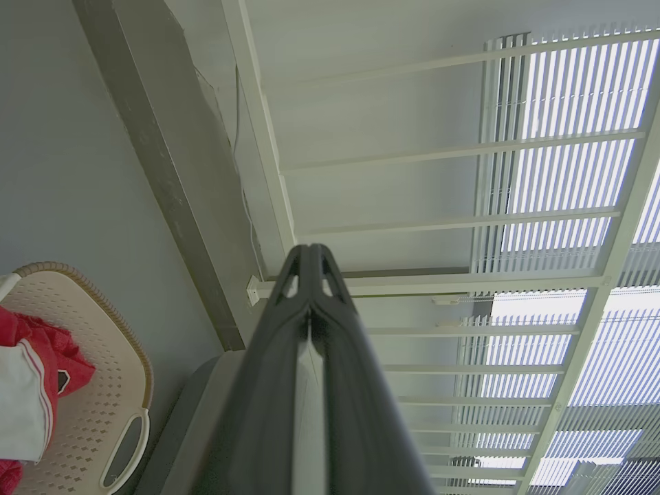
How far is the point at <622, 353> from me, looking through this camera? 1.20 m
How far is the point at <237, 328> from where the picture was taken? 0.94 m
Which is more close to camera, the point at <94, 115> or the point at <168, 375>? The point at <94, 115>
